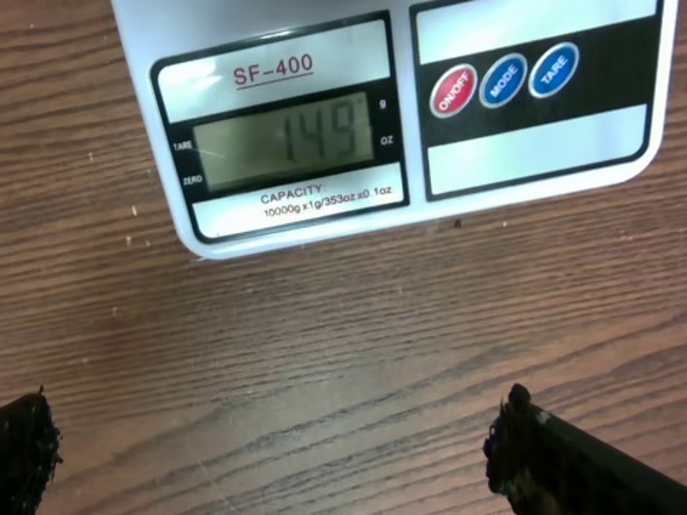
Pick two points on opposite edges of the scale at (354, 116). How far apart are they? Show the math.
Actual span ≈ 15.3 cm
Edge pixels: (148, 129), (661, 129)
Apparent span = 661 - 148 = 513 px
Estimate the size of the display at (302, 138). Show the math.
Actual span ≈ 5.2 cm
Edge pixels: (200, 160), (370, 125)
Apparent span = sqrt((370 - 200)^2 + (160 - 125)^2) = 174 px
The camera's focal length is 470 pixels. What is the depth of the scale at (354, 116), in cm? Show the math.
Depth = focal length * actual span / apparent span = 470 * 15.3 / 513 = 14.0 cm
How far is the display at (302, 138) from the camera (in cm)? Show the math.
Depth = focal length * actual span / apparent span = 470 * 5.2 / 174 = 14.0 cm
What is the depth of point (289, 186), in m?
0.144
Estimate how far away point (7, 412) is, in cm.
8.2
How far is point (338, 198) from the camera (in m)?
0.145
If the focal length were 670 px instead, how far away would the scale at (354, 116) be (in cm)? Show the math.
Depth = focal length * actual span / apparent span = 670 * 15.3 / 513 = 20.0 cm
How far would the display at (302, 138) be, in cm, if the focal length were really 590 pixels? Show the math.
Depth = focal length * actual span / apparent span = 590 * 5.2 / 174 = 17.6 cm
